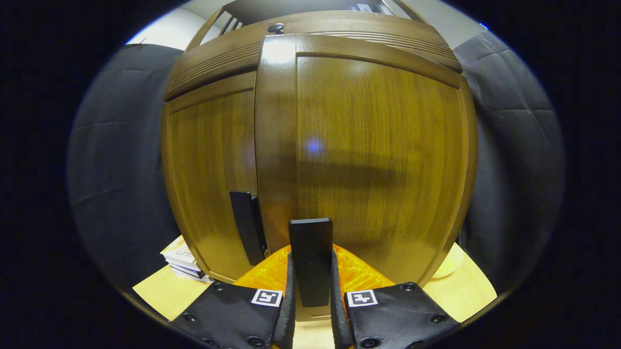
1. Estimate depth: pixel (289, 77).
0.129 meters.
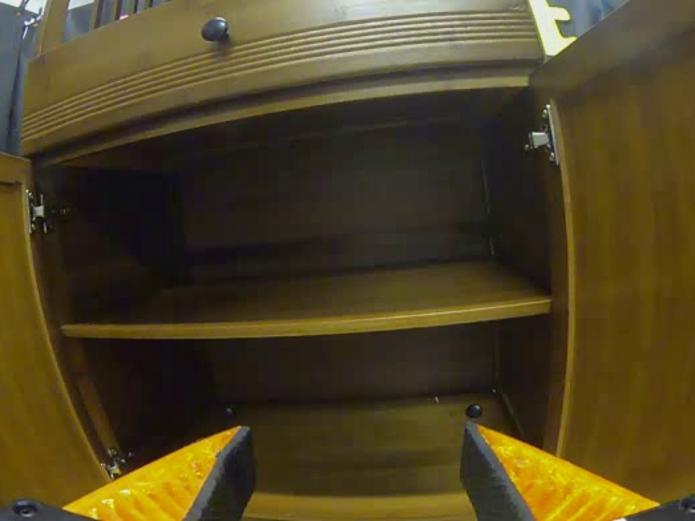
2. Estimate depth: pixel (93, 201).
0.517 meters.
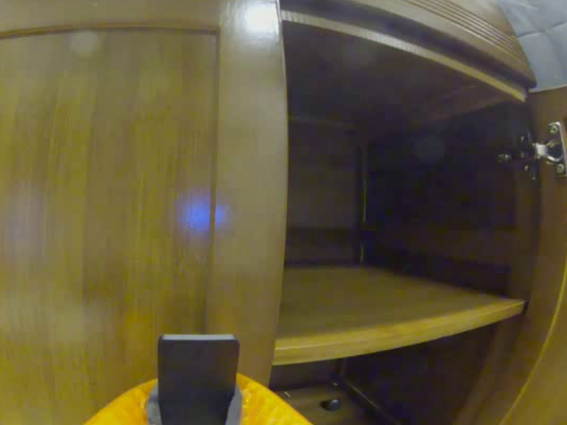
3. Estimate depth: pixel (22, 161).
0.123 meters.
